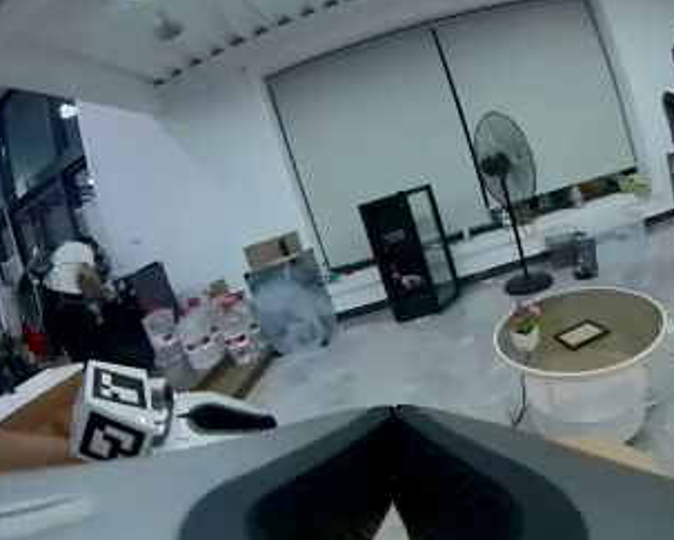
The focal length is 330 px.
(1) Is the separation between the spot at 294,107 and the camera under 6 meters?
Solution: yes
(2) Is the separation between the spot at 243,158 and the camera under 2 meters?
Solution: no
(3) Is the separation between the spot at 112,398 and the camera under 0.1 meters?
Solution: no
(4) Is the separation between the spot at 623,450 and the camera under 0.2 meters?
Solution: no
(5) Is the separation between the spot at 152,110 and the camera under 1.9 meters?
Solution: no
(6) Is the separation between the spot at 292,345 and the camera under 2 meters?
Solution: no
(7) Judge whether the spot at 268,225 lies more than 7.3 meters away from the camera.
Solution: no
(8) distance the spot at 292,345 and the spot at 294,107
(Unit: meters) Reply in plain English.
Solution: The vector from the spot at 292,345 to the spot at 294,107 has a length of 2.32 meters.
